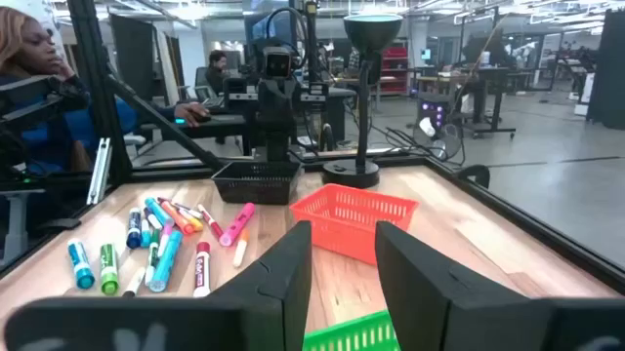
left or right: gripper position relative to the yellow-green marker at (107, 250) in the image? right
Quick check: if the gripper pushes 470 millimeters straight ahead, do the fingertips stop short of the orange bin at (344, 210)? no
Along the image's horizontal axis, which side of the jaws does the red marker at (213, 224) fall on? left
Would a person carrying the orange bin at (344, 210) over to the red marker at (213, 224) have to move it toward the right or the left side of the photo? left
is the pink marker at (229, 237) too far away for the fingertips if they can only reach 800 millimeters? no
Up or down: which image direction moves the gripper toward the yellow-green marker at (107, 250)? down
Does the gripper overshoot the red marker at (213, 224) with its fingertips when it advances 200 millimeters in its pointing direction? no
